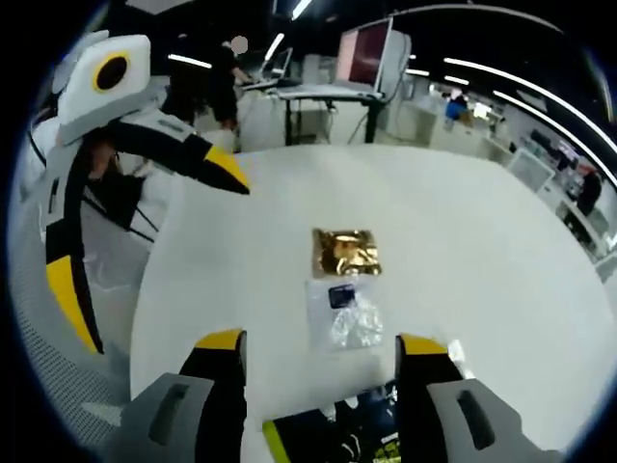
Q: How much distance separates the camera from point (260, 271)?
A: about 18cm
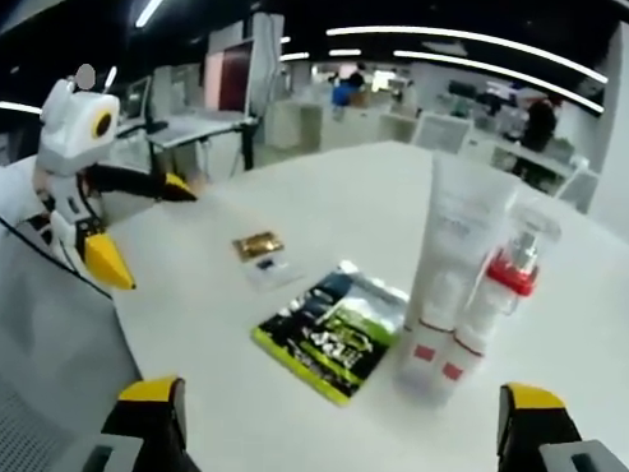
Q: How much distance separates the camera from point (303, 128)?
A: about 335cm
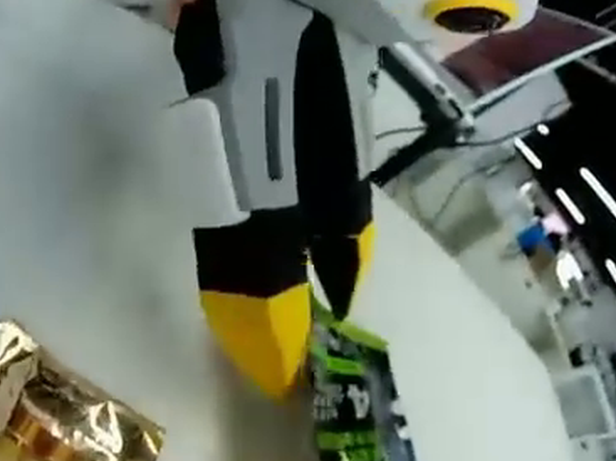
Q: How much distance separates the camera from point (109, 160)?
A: about 15cm
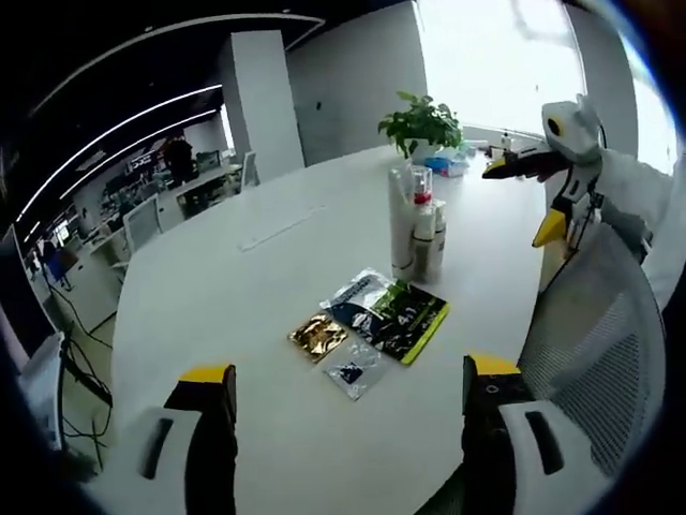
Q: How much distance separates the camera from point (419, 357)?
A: about 25cm
